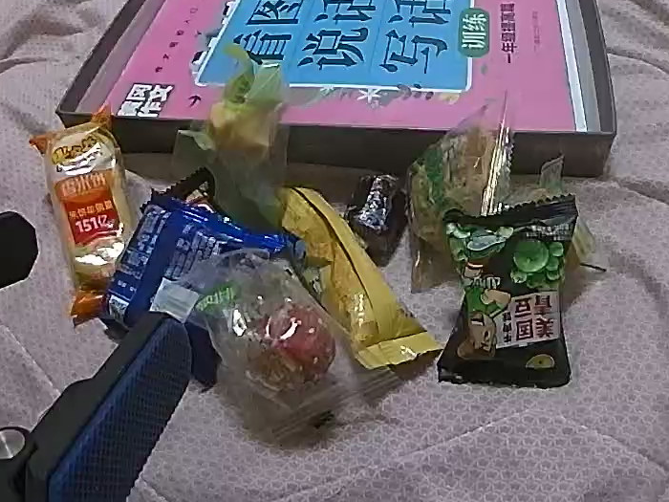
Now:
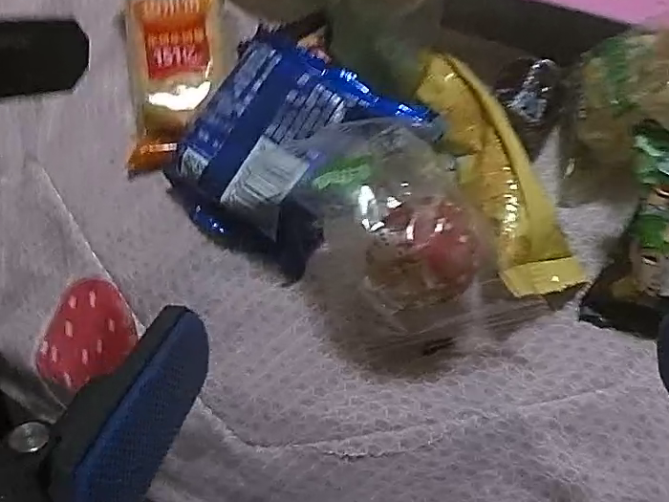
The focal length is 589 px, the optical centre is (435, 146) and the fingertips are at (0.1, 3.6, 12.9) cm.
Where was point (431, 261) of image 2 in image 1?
[288, 351]
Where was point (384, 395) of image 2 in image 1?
[291, 464]
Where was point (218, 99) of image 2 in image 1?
[128, 254]
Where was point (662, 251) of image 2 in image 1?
[486, 312]
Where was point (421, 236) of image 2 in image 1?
[276, 333]
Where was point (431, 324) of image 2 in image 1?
[305, 400]
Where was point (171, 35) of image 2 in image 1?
[87, 208]
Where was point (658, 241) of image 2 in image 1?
[479, 305]
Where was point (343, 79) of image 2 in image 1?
[221, 222]
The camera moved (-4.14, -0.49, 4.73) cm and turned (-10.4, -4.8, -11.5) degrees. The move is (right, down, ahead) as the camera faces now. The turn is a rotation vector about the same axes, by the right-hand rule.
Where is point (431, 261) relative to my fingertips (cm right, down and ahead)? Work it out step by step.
Same point in image 1: (288, 351)
Lens distortion: too large to triangulate
Depth ≈ 15.0 cm
Right of the camera = (x - centre x) × depth / focal length = (431 - 435) × 15.0 / 589 = -0.1 cm
Down from the camera = (y - centre y) × depth / focal length = (261 - 146) × 15.0 / 589 = 2.9 cm
Offset = (right, down, depth) - fingertips = (-0.1, 2.9, 15.0) - (0.1, 3.6, 12.9) = (-0.2, -0.7, 2.1) cm
Would the fingertips close on that exact spot? no
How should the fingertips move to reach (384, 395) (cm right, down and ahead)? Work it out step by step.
Same point in image 1: (291, 464)
Lens distortion: too large to triangulate
Depth ≈ 16.9 cm
Right of the camera ≈ -1.6 cm
Down from the camera ≈ 7.7 cm
Offset = (right, down, depth) - fingertips = (-1.6, 7.7, 16.9) - (0.1, 3.6, 12.9) = (-1.7, 4.1, 4.0) cm
Would the fingertips close on that exact spot? no
